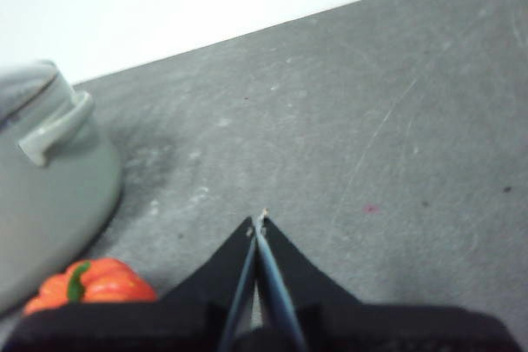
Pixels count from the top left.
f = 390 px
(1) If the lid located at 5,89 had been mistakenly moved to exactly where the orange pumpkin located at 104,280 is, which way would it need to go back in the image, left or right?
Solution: left
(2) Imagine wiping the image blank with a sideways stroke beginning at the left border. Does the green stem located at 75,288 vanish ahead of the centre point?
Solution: yes
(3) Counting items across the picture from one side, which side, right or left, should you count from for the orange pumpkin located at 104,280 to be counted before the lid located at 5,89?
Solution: right
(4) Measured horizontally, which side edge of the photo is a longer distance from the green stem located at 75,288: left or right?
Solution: right
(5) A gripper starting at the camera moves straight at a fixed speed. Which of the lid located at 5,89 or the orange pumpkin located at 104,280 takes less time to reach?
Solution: the orange pumpkin
